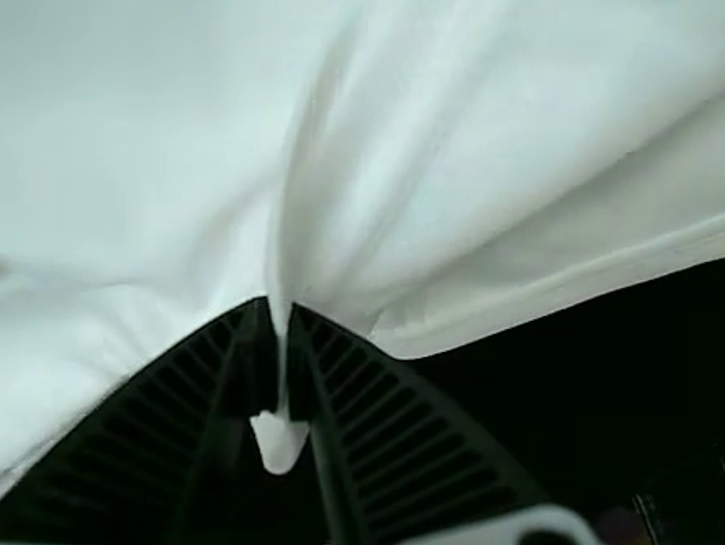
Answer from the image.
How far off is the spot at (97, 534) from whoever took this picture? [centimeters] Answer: 8.4 cm
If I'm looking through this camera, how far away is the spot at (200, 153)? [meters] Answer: 0.160 m
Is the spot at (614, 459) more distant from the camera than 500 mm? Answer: no
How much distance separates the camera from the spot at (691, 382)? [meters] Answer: 0.210 m
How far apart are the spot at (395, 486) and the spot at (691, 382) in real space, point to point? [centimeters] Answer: 14.6 cm
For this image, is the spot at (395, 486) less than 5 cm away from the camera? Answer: no
